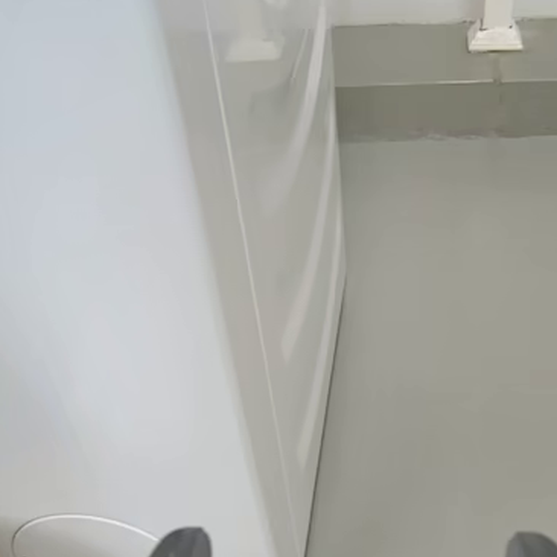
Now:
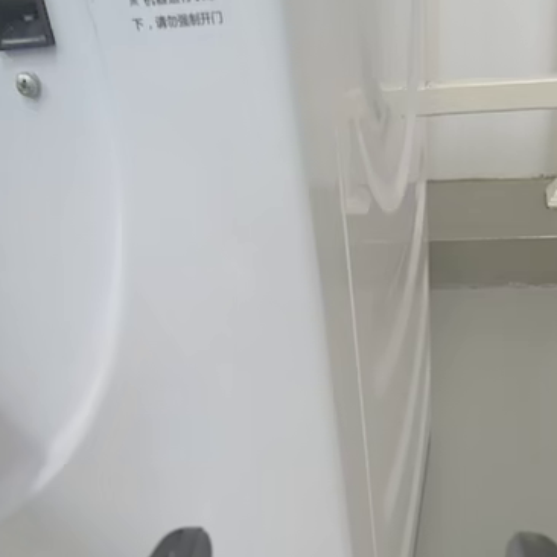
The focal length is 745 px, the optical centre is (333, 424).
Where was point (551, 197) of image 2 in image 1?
[472, 39]
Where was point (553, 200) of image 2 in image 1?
[474, 43]
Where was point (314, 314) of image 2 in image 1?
[162, 91]
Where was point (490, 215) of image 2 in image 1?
[409, 60]
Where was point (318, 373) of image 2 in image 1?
[175, 168]
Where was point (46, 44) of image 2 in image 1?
out of view
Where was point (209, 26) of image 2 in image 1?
out of view
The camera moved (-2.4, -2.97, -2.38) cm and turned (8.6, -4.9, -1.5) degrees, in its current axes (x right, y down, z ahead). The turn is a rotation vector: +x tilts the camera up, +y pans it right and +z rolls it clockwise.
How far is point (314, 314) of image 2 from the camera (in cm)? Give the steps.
Same point in image 1: (162, 91)
Lens distortion: small
Corrected for the turn = (162, 91) rotated by (-8.6, 4.9, 1.5) degrees = (242, 218)
Disparity in y = 218 − 314 = -96 px
Pixels from centre = 218 − 424 = -206 px
Depth = (focal length × move down − pixels from centre × move ahead) ÷ disparity = (745 × (-2.97) − (-206) × (-2.38)) ÷ (-96) = (-2212.65 − 490.28) ÷ (-96) = -2702.93 ÷ (-96) = 28.2 cm
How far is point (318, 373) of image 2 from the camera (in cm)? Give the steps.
Same point in image 1: (175, 168)
Lens distortion: small
Corrected for the turn = (175, 168) rotated by (-8.6, 4.9, 1.5) degrees = (250, 287)
Disparity in y = 287 − 373 = -86 px
Pixels from centre = 287 − 424 = -137 px
Depth = (focal length × move down − pixels from centre × move ahead) ÷ disparity = (745 × (-2.97) − (-137) × (-2.38)) ÷ (-86) = (-2212.65 − 326.06) ÷ (-86) = -2538.71 ÷ (-86) = 29.5 cm
